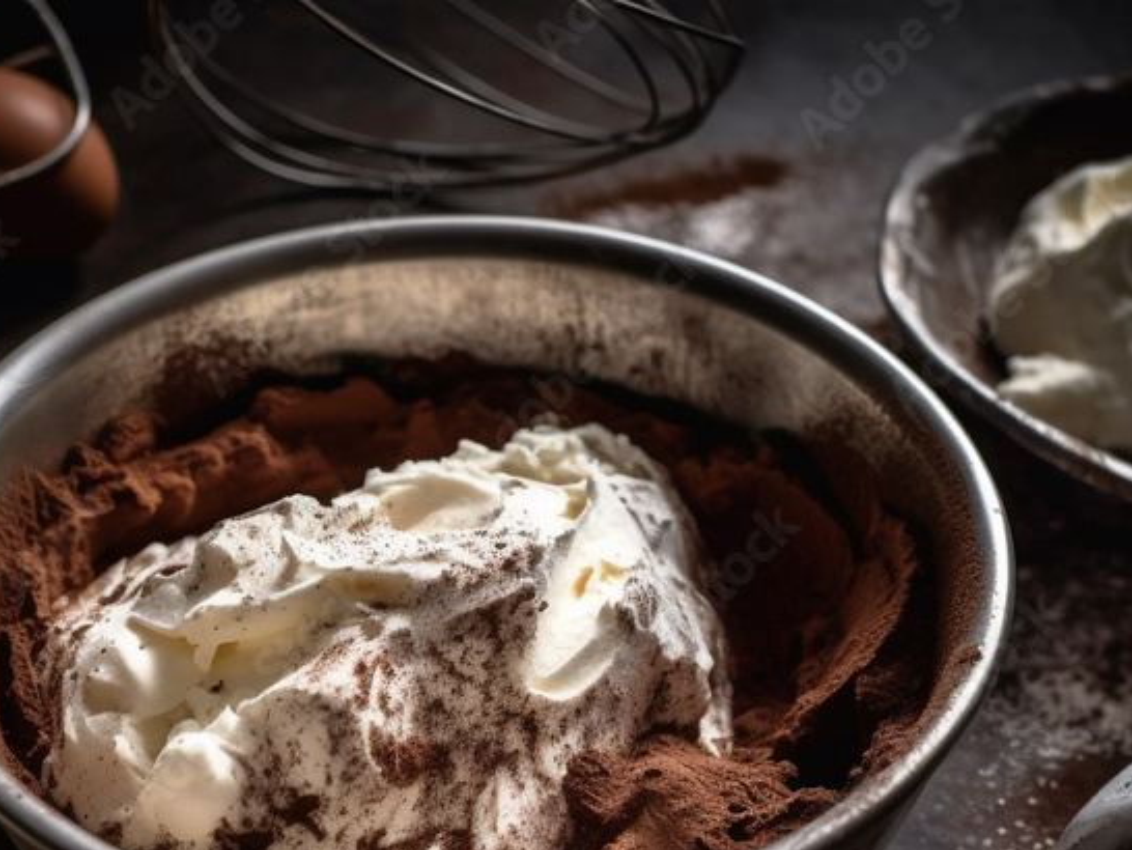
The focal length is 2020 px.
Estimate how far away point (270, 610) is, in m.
0.380
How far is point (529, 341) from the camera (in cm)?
46.1
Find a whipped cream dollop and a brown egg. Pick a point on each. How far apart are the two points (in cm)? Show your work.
Whipped cream dollop: at (386, 668), depth ≈ 37.3 cm
Brown egg: at (5, 142), depth ≈ 55.8 cm
Difference across the image ≈ 17.7 cm
Depth difference = 55.8 − 37.3 = 18.5 cm
Total distance = √(difference across the image² + depth difference²) = √(17.7² + 18.5²) = 25.6 cm
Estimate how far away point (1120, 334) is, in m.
0.528
